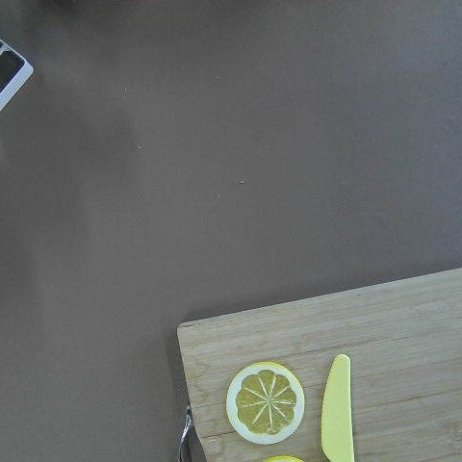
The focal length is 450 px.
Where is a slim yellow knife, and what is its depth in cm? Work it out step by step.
Pixel: (336, 419)
Endpoints: (323, 409), (351, 407)
Size in pixels = sqrt((351 - 323)**2 + (409 - 407)**2) = 28 px
Physical size ~ 2.0 cm
Depth = focal length * physical size / size in pixels = 450 * 2.0 / 28 = 32.1 cm
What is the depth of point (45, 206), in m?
0.38
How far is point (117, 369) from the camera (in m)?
0.36
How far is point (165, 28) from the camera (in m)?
0.39
